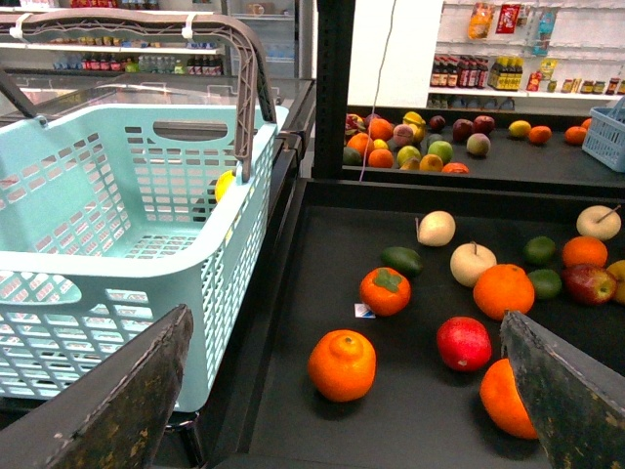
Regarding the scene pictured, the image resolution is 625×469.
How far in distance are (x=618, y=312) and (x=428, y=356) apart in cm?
40.5

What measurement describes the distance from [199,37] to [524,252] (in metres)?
0.792

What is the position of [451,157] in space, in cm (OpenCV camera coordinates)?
(50.0, -28.9, 139.0)

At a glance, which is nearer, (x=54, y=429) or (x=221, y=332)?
(x=54, y=429)

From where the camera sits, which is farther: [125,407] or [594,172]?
[594,172]

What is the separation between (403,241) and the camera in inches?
35.38

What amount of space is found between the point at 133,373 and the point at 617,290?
87.9 cm

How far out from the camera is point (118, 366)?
0.075m

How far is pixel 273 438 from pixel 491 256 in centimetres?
51.4

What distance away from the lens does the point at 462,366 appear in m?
0.560

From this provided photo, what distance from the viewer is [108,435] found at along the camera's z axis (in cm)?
6.7

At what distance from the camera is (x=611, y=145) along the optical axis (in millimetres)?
1328

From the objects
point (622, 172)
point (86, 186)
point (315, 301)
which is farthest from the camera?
point (622, 172)

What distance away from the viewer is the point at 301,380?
568 millimetres

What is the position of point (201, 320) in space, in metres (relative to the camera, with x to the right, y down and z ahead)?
(-0.079, 0.059, 0.277)

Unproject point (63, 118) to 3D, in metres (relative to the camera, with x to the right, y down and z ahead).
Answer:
(-0.307, -0.148, 0.477)

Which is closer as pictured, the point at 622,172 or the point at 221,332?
the point at 221,332

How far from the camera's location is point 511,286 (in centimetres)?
64.8

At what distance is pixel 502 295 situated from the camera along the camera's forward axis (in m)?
0.650

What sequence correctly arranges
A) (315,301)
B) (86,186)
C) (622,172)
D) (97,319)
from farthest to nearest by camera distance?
(622,172) → (315,301) → (86,186) → (97,319)

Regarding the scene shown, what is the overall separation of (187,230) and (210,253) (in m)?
0.395

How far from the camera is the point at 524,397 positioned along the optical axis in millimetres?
92

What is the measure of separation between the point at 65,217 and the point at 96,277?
0.316 m
